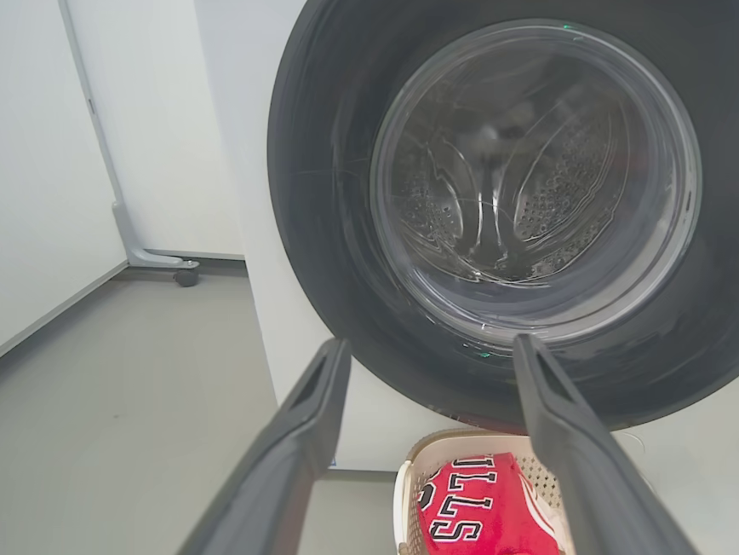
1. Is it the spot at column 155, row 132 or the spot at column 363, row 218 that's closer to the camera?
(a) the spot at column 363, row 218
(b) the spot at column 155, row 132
(a)
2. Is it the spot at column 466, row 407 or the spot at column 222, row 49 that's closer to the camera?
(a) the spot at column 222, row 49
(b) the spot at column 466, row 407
(a)
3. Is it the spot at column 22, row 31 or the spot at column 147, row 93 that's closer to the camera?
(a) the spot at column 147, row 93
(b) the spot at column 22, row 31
(b)
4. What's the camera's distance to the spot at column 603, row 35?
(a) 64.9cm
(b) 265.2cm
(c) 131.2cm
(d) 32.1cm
(d)
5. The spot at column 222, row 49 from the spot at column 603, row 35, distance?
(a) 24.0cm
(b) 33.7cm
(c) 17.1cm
(b)
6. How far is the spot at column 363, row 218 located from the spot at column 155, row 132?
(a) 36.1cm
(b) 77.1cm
(b)
